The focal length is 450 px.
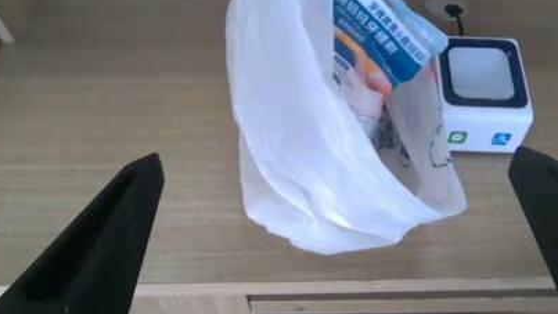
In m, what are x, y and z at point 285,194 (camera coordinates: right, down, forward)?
(0.004, 0.031, 0.373)

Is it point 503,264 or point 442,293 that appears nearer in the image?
point 503,264

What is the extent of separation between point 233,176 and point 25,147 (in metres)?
0.218

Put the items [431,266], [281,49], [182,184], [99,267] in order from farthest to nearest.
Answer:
1. [182,184]
2. [431,266]
3. [281,49]
4. [99,267]

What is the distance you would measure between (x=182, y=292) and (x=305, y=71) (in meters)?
0.219

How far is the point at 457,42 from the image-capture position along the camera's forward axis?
0.479 meters

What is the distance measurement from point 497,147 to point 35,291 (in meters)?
0.465

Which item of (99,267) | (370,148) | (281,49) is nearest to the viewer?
(99,267)

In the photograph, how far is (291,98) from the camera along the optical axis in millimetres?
350

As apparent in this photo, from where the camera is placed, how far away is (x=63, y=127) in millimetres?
492

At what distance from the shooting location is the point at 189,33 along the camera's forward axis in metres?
0.585

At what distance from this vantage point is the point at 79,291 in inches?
3.21

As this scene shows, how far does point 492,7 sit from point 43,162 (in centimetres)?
58.4

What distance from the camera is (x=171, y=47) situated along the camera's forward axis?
0.570 m

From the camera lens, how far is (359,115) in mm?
391

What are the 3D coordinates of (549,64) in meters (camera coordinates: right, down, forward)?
(0.328, -0.113, 0.558)

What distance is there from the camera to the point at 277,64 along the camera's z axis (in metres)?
0.358

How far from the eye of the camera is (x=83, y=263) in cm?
9.1

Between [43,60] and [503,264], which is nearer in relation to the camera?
[503,264]

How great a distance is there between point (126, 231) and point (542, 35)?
63.7 cm

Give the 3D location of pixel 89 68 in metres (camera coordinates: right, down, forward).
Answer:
(-0.224, -0.103, 0.548)

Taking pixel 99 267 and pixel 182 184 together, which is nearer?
pixel 99 267

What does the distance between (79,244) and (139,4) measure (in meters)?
0.588
